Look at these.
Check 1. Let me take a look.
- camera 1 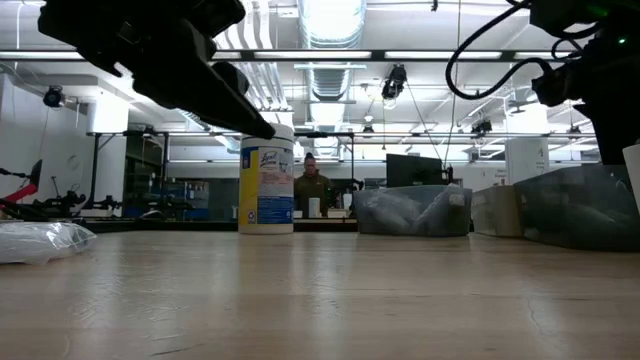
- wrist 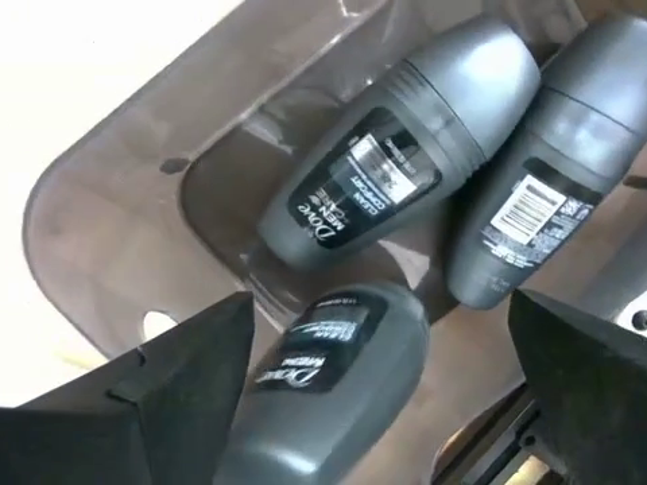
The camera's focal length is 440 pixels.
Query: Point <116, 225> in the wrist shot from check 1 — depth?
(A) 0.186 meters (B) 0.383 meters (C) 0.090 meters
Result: (A) 0.186 meters
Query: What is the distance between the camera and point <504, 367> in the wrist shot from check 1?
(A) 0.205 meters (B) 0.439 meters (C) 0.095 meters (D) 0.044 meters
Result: (A) 0.205 meters
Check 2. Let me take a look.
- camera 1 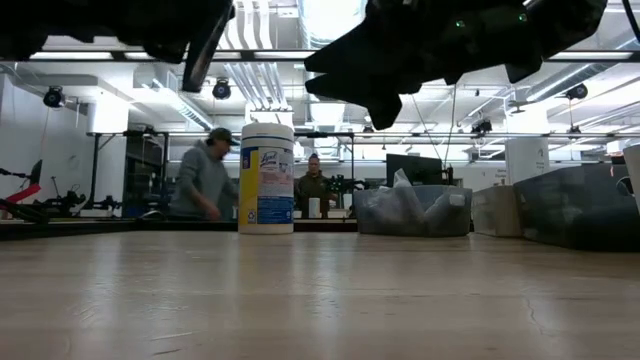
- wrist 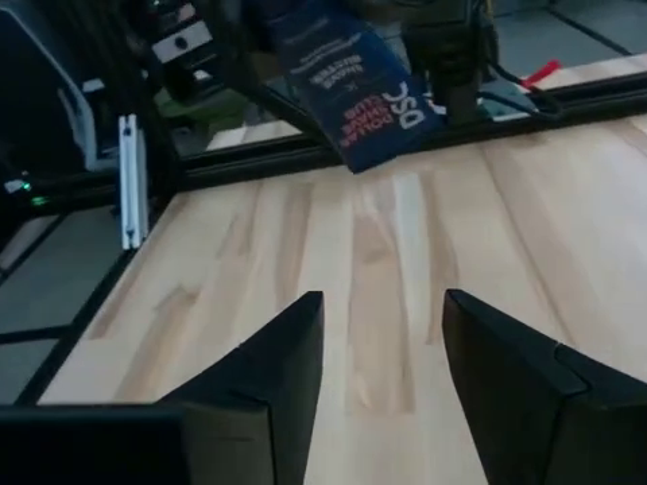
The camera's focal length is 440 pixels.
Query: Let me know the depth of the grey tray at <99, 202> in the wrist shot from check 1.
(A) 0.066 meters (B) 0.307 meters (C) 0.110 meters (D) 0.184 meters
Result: (D) 0.184 meters
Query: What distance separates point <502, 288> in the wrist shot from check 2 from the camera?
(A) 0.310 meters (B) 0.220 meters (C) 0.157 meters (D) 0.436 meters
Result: (A) 0.310 meters
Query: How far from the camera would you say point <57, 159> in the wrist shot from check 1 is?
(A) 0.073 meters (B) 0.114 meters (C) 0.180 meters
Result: (C) 0.180 meters
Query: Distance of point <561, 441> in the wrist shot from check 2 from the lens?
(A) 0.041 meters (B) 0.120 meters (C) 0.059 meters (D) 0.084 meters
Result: (C) 0.059 meters
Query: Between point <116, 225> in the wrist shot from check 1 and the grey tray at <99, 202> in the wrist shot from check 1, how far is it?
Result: 0.011 meters.
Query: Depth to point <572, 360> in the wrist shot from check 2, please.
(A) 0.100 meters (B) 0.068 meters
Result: (B) 0.068 meters
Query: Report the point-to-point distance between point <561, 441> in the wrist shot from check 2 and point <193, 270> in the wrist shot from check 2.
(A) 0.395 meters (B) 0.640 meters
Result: (A) 0.395 meters
